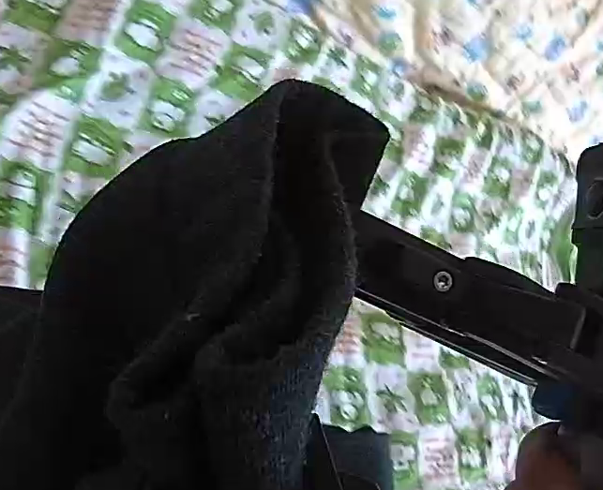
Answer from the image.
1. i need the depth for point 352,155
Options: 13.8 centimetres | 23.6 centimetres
13.8 centimetres
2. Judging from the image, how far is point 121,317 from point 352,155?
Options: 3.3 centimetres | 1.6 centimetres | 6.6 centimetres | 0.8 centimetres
6.6 centimetres
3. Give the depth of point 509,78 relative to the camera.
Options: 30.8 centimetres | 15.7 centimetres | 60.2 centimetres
60.2 centimetres
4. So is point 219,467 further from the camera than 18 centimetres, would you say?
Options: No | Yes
No
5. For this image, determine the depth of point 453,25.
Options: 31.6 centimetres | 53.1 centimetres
53.1 centimetres
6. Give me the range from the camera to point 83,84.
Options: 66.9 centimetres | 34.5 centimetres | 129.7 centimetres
34.5 centimetres
